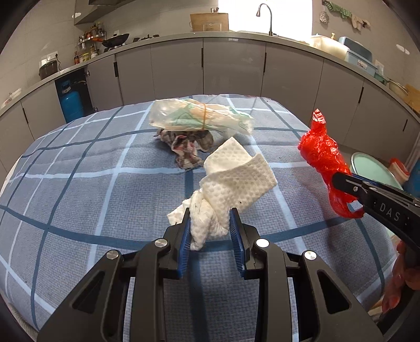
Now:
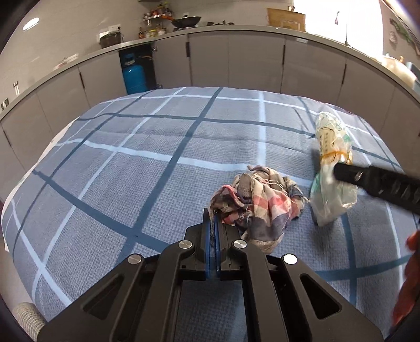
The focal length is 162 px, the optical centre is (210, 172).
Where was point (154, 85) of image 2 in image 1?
[90, 108]
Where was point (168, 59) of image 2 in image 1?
[100, 82]
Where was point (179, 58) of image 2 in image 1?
[109, 78]
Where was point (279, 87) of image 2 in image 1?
[202, 89]
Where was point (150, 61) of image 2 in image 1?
[85, 86]
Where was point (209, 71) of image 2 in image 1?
[136, 87]
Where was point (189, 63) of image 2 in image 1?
[118, 82]
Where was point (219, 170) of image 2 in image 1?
[92, 177]
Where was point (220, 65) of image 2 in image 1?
[145, 79]
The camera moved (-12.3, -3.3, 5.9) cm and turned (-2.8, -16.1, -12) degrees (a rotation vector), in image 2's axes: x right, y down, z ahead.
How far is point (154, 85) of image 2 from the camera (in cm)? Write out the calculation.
Match in image 1: (90, 108)
Lens distortion: too large to triangulate
Depth by eye: about 158.2 cm
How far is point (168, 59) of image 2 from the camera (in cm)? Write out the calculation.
Match in image 1: (100, 82)
Lens distortion: too large to triangulate
Depth by eye: about 128.3 cm
